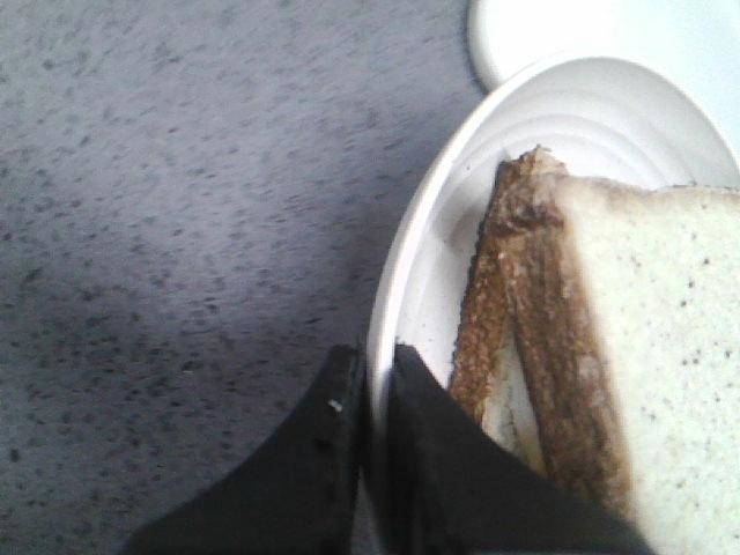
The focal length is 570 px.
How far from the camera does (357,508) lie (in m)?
0.14

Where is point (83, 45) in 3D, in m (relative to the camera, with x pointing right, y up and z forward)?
(-0.077, 0.055, 0.154)

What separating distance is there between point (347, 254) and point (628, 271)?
0.09 m

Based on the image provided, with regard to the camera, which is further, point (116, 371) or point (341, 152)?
point (341, 152)

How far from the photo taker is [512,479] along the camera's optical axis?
0.07 m

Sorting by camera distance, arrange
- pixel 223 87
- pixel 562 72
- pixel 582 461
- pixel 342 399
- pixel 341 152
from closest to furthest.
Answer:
pixel 342 399 < pixel 582 461 < pixel 562 72 < pixel 223 87 < pixel 341 152

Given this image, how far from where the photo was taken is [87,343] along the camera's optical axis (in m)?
0.14

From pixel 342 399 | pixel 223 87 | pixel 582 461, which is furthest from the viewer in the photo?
pixel 223 87

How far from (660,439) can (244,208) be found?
0.13m

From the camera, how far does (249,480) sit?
0.07 meters

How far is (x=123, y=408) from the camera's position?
0.482ft

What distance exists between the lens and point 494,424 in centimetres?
14.7

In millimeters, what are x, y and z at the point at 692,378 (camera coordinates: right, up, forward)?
(81, -32, 145)

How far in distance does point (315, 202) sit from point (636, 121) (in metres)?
0.11

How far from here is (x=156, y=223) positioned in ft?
0.52

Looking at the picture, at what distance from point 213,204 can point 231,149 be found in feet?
0.06

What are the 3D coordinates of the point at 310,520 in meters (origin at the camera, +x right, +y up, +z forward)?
(-0.006, -0.029, 0.061)

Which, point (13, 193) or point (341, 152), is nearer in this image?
point (13, 193)

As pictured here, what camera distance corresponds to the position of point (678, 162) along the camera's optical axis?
0.20m

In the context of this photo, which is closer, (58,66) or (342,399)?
(342,399)

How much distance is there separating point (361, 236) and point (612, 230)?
0.286 feet

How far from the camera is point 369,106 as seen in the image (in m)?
0.21

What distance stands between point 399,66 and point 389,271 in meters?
0.13
